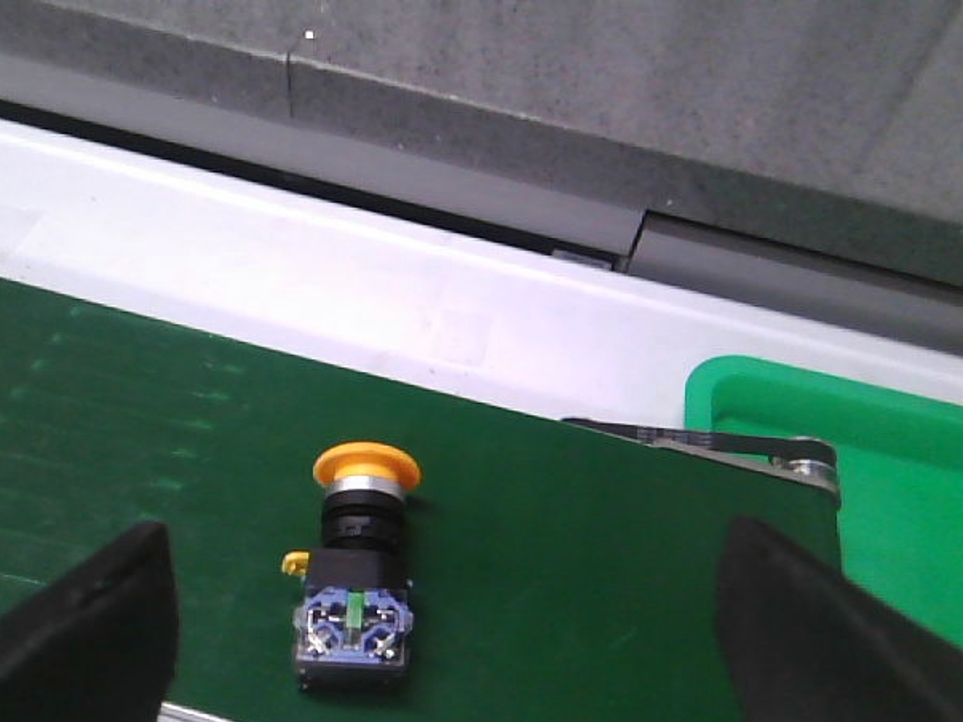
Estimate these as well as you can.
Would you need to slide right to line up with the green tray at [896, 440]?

yes

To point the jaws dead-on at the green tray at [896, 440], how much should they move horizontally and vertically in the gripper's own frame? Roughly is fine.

It's 23 centimeters to the right and 11 centimeters down in the gripper's frame.

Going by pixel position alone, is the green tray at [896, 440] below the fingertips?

No.

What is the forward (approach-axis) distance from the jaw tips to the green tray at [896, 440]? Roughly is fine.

About 28 centimeters along the axis.

